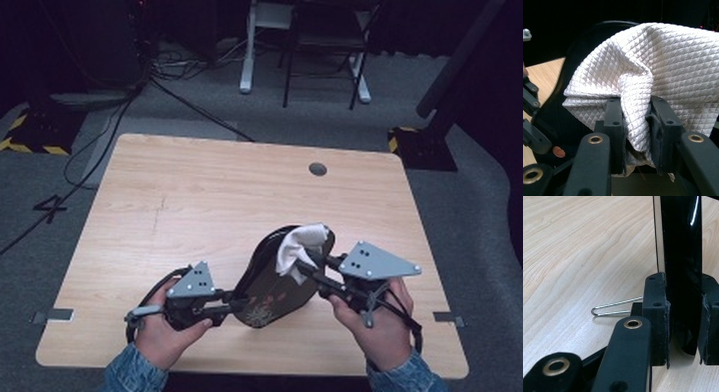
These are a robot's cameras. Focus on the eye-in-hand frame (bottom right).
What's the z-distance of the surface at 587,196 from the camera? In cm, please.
41.8 centimeters

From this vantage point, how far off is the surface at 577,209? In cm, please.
38.5 centimeters

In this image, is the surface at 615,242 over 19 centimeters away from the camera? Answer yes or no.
yes

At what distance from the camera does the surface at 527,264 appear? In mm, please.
288 millimeters

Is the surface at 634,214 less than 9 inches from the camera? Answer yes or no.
no

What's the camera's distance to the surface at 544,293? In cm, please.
25.7 centimeters

